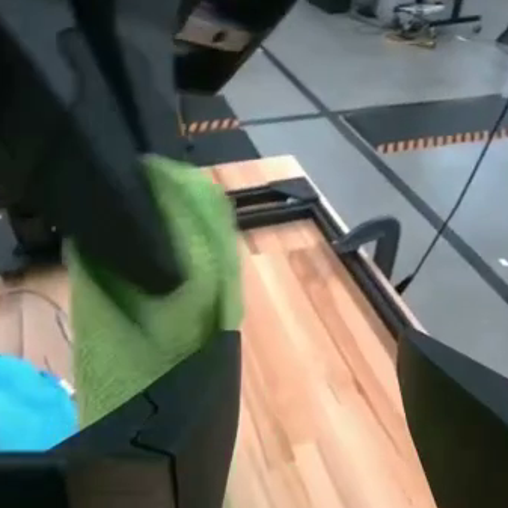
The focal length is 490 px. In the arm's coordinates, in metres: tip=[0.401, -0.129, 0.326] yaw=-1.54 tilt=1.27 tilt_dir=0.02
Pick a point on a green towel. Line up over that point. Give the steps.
Green towel: at (180, 247)
Where the gripper would land: below the picture
Error right in the picture: about -0.032 m
Error up in the picture: about 0.007 m
Picture right, in the arm's axes = (cos(yaw), sin(yaw)) = (cos(-1.54), sin(-1.54)) = (0.031, -1.000)
Picture up, in the arm's axes = (-sin(yaw), cos(yaw)) = (1.000, 0.031)
Move = error right * picture right + error up * picture up = -0.032 * (0.031, -1.000) + 0.007 * (1.000, 0.031) = (0.006, 0.032) m
New position = tip + move = (0.401, -0.129) + (0.006, 0.032) = (0.407, -0.097) m
Length of the move = sqrt(0.006^2 + 0.032^2) = 0.033 m
Lined up before the move (within 0.02 m)? 0.033 >= 0.02, so no
